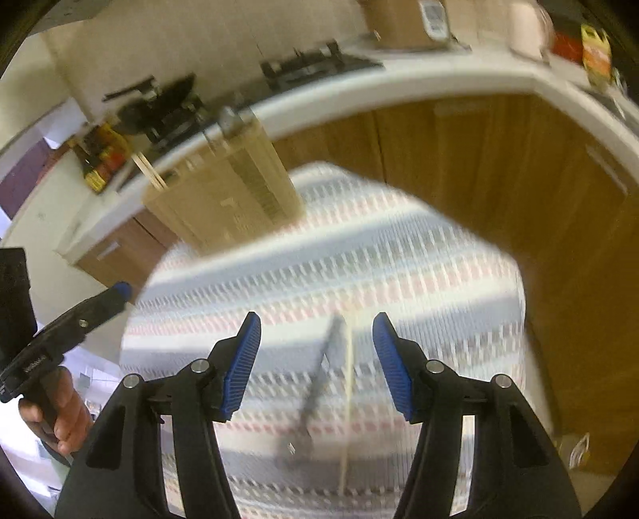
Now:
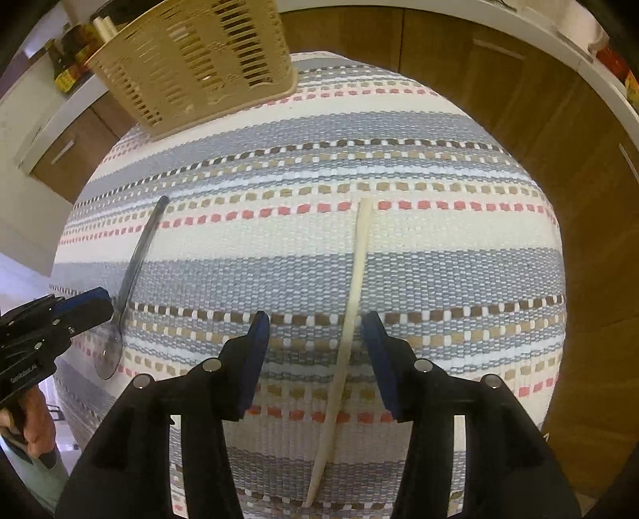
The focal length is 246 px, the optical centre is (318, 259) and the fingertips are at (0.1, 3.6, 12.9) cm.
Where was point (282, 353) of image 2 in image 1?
[304, 394]
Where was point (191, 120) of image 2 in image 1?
[231, 245]
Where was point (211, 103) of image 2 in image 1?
[244, 233]
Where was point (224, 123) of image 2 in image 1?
[257, 247]
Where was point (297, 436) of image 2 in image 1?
[323, 444]
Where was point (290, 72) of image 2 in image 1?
[296, 204]
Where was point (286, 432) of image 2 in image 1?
[315, 442]
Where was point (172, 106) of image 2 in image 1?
[215, 235]
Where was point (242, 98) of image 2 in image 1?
[267, 228]
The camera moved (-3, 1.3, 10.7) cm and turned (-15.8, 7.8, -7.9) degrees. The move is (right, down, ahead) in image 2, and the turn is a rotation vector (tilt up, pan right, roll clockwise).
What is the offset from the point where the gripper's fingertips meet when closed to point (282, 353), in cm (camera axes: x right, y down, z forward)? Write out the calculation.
Same point in image 1: (304, 394)
Lens distortion: too large to triangulate
Depth ≈ 13.3 cm
Right of the camera ≈ -2.1 cm
Down from the camera ≈ 5.4 cm
From the fingertips = (right, down, depth) − fingertips = (-2.1, 5.4, 13.3) − (0.1, 3.6, 12.9) = (-2.2, 1.8, 0.4) cm
Between the fingers? maybe
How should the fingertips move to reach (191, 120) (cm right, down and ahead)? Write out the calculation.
Same point in image 1: (231, 245)
Lens distortion: too large to triangulate
Depth ≈ 20.8 cm
Right of the camera ≈ -13.7 cm
Down from the camera ≈ -15.0 cm
From the fingertips = (right, down, depth) − fingertips = (-13.7, -15.0, 20.8) − (0.1, 3.6, 12.9) = (-13.8, -18.6, 7.9) cm
Between the fingers? no
